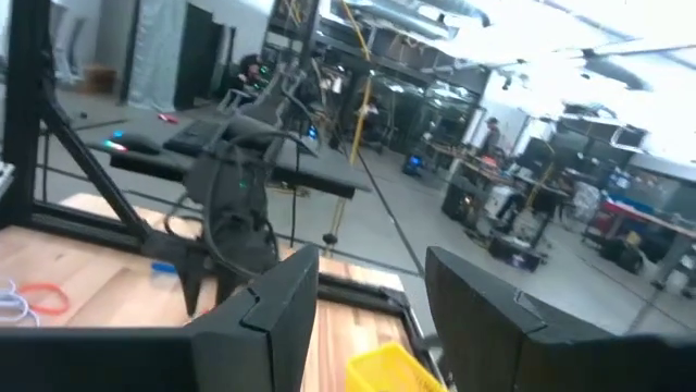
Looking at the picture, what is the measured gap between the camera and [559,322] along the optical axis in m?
0.062

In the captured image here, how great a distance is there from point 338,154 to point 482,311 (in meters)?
1.389

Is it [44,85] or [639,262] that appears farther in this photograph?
[639,262]

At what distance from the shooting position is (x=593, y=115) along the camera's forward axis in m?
4.880

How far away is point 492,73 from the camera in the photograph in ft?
17.003

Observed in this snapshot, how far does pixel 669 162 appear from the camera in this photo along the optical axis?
15.367ft

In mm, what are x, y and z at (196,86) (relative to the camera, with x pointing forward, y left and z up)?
(5403, 2284, 1708)

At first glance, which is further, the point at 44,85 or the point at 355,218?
the point at 355,218

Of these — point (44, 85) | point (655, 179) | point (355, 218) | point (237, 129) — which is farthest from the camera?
point (655, 179)

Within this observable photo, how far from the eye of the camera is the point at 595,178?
4991 millimetres

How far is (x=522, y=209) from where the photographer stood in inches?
172.86

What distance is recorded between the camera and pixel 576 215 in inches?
203.10

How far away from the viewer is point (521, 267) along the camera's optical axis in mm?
4023

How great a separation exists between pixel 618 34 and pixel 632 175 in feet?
6.799

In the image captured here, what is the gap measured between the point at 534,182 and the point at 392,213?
1747mm

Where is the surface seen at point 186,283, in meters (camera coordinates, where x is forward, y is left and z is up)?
(0.458, 0.206, -0.112)

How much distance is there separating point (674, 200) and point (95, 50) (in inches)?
314.69

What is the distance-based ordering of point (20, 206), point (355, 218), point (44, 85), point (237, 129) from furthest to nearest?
point (355, 218) → point (20, 206) → point (44, 85) → point (237, 129)

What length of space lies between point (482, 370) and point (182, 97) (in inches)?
236.11

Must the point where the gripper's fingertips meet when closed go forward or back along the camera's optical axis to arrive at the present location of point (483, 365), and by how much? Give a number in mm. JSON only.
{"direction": "back", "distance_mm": 37}

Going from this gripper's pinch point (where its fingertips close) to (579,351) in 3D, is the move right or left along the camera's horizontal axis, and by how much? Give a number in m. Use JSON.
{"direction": "right", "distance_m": 0.022}

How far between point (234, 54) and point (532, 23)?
4.147 m

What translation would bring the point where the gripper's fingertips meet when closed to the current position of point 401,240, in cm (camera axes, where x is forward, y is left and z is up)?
(356.9, -58.3, -42.3)

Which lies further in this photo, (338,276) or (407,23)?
(407,23)

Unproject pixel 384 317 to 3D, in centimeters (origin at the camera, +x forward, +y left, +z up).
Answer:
(71.0, -8.0, -24.1)

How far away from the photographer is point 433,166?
562.5 cm

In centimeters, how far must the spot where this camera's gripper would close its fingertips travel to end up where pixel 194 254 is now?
38.4
